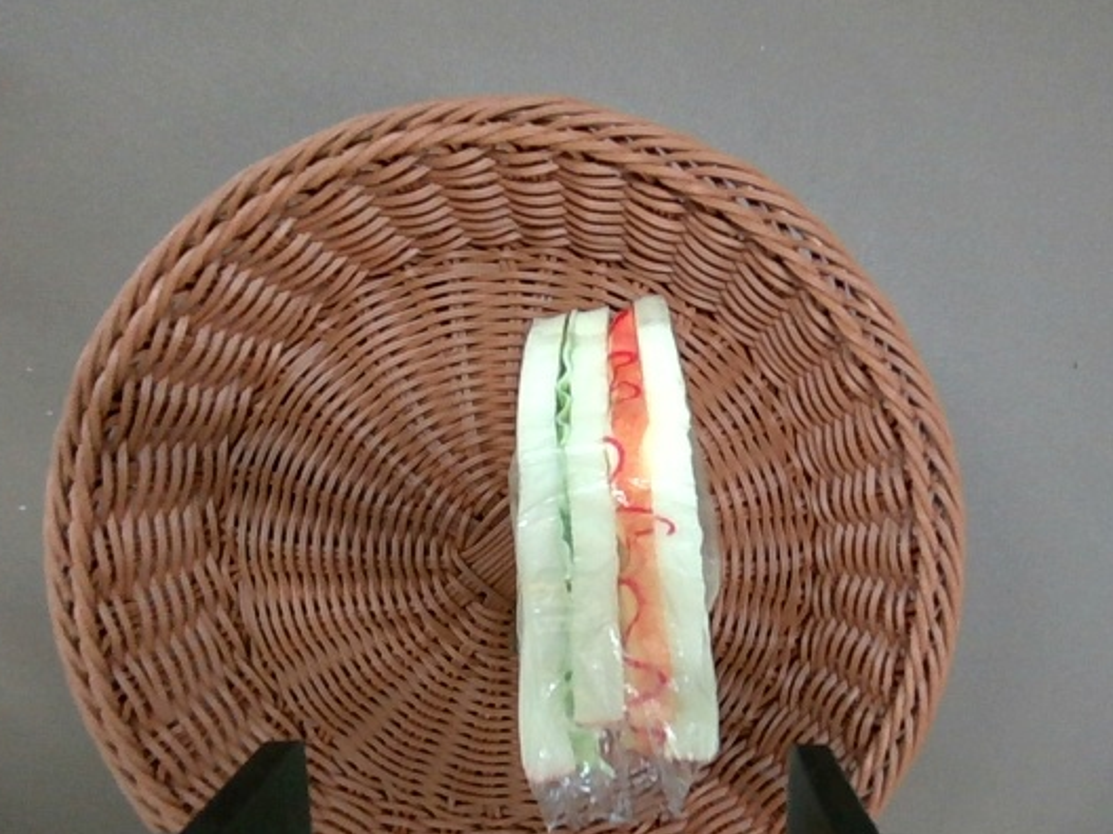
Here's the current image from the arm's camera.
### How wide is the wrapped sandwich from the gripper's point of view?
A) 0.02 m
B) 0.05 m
B

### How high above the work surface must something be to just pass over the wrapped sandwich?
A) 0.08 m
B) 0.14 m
B

